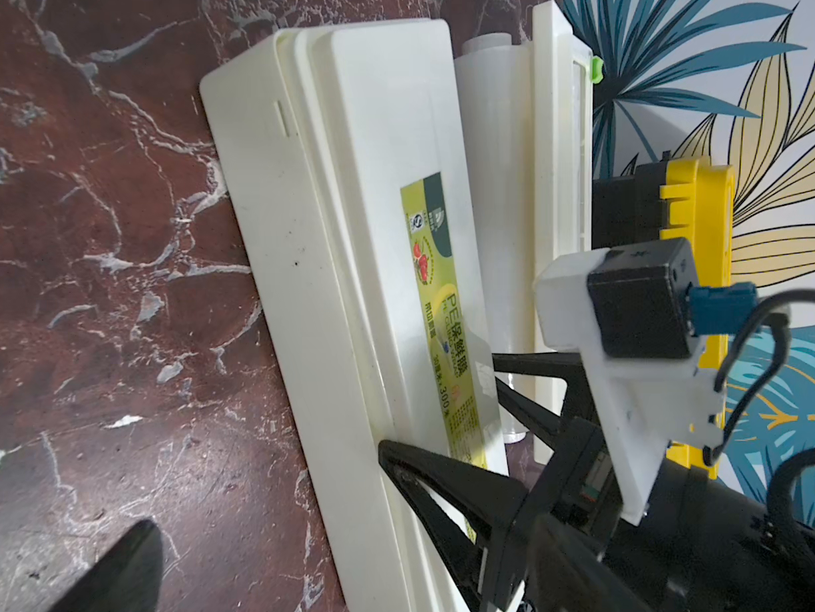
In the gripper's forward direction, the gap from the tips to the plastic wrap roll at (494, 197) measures 29 cm.
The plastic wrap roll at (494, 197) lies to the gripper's right.
